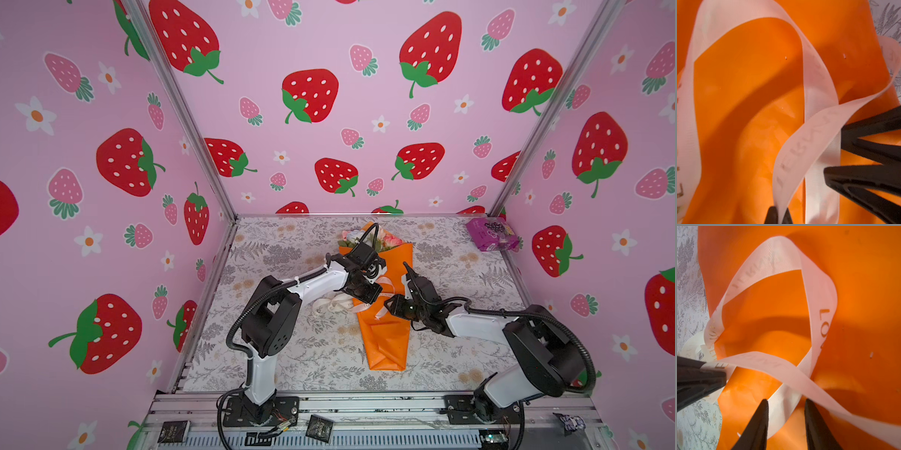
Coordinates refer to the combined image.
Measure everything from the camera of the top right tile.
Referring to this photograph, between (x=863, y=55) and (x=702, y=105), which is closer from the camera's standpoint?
(x=702, y=105)

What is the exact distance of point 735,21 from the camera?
0.10m

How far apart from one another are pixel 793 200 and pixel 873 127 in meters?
0.07

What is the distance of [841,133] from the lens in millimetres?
133

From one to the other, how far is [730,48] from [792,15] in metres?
0.04

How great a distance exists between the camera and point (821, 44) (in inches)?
4.98

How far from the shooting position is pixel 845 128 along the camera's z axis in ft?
0.43

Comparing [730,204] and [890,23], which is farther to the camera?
[890,23]

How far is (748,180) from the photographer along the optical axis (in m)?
0.11

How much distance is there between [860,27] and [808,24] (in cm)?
4.5

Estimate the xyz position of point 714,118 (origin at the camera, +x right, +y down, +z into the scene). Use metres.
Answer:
(-0.042, 0.003, 0.102)

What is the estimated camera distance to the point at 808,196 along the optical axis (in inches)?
5.13

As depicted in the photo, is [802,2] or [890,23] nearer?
[802,2]

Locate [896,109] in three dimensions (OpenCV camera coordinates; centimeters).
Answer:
(6.7, -0.1, 12.0)

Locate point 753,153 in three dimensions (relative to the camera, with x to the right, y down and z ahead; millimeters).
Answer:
(-22, 24, 114)

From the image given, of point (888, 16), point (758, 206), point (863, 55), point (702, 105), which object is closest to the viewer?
point (702, 105)

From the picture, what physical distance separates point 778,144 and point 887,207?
7.1 centimetres

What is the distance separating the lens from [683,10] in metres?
0.09

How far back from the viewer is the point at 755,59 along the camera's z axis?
10.8 cm

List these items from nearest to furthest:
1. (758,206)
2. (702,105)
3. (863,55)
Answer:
(702,105), (758,206), (863,55)

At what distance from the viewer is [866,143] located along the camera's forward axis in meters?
0.14

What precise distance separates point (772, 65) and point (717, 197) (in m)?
0.08
